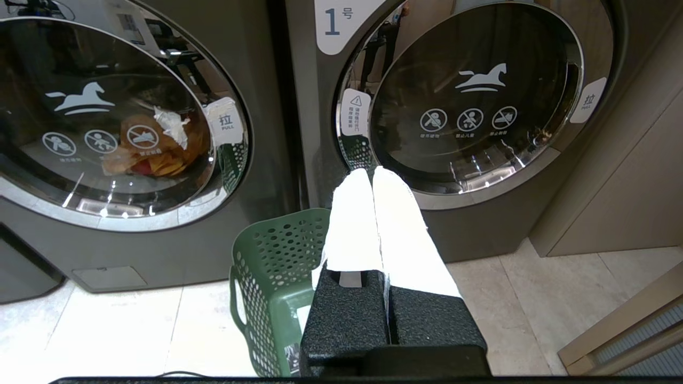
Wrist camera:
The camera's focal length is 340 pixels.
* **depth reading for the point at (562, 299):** 105.3cm
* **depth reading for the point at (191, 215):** 82.7cm
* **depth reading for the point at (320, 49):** 56.7cm
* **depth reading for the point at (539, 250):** 114.1cm
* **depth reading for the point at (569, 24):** 58.7cm
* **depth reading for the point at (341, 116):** 65.9cm
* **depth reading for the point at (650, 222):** 106.1cm
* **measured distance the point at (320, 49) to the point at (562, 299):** 100.9cm
